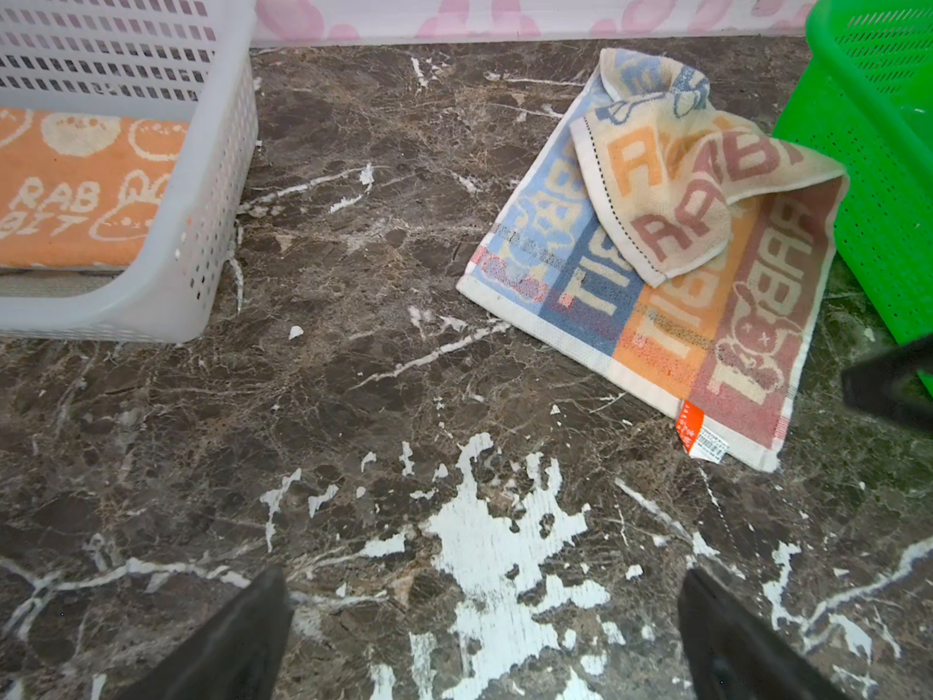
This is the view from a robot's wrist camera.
Judging by the image, which way, down or up, should the white basket seen at (139, 58) go to reach the orange towel seen at (39, 189)?
=> down
Need to move the gripper toward the orange towel seen at (39, 189) — which way sideways should it go?
=> left
Should the white basket seen at (139, 58) be moved right or left so that it lands in the horizontal middle of the photo?
=> right
Will moving the gripper forward by 40 cm overshoot the orange towel seen at (39, 189) at the fingertips?
=> Yes.
